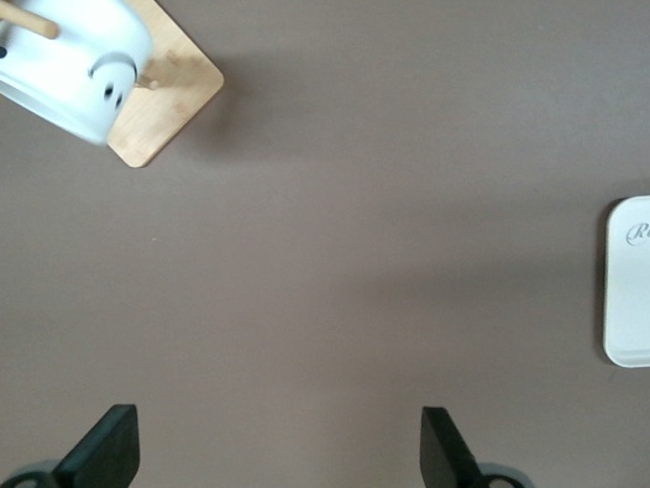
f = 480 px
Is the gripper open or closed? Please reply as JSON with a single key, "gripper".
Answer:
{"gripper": "open"}
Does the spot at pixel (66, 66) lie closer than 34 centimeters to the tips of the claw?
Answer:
yes
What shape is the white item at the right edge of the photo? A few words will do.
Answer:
Rectangular with rounded corners
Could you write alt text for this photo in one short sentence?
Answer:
A robot gripper hovers over a plain brownish-grey surface, with a white item on a wooden board at the top left and another white item at the right edge.
